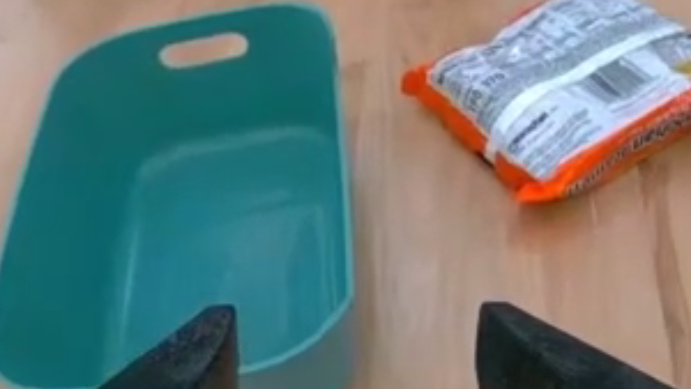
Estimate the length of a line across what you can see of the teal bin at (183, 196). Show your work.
Physical size ≈ 16.0 cm
Edges: (12, 217), (348, 217)
Size in the image = 348 − 12 = 336 px
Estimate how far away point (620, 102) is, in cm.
34.5
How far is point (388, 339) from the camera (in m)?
0.33
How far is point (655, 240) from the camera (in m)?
0.33
